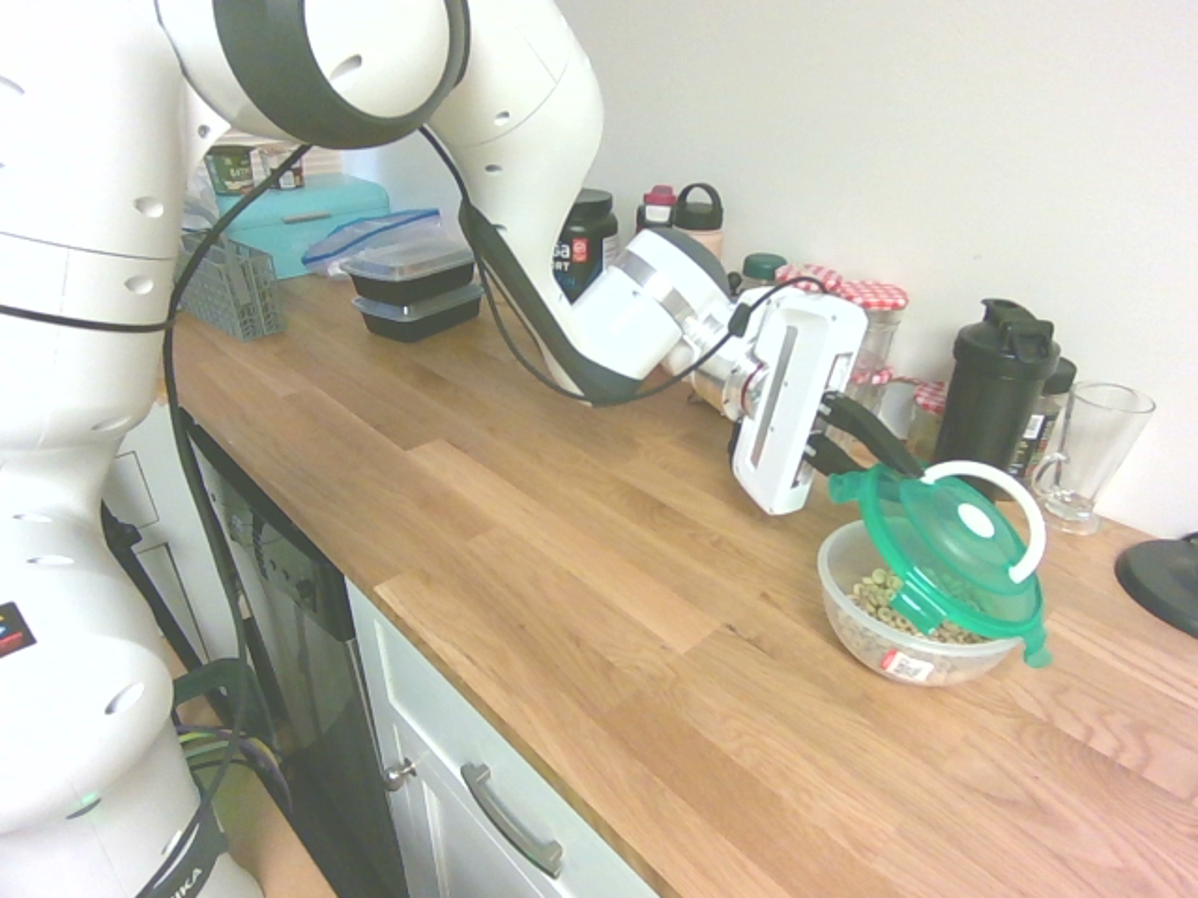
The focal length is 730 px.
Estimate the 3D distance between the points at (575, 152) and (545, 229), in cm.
5.8
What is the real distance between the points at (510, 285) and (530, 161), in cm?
10.1
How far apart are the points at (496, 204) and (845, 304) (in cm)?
28.2
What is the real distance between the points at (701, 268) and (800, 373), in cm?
12.6
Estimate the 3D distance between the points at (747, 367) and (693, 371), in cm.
5.8
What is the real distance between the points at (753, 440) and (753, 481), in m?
0.039
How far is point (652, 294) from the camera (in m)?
0.635
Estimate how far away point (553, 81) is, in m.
0.448
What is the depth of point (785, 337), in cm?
62.3
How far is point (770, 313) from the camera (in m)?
0.618
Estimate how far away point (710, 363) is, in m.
0.670
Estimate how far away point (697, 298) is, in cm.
64.9
